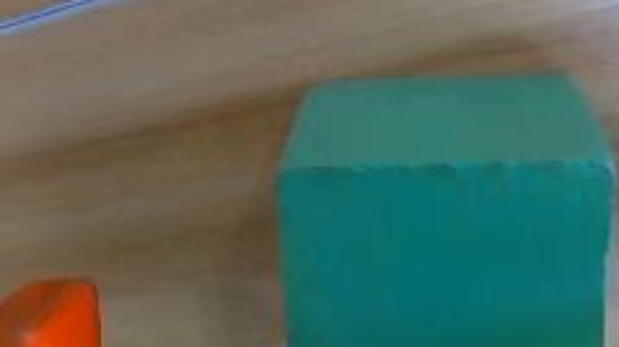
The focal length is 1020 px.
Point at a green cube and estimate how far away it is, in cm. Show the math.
Position in the image: (444, 203)
Opposite edges: (283, 261), (604, 261)
Apparent span = 604 - 283 = 321 px
True span ~ 3.9 cm
Depth = focal length * true span / apparent span = 1020 * 3.9 / 321 = 12.4 cm
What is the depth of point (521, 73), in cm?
15.6
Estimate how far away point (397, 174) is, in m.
0.122
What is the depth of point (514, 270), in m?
0.125
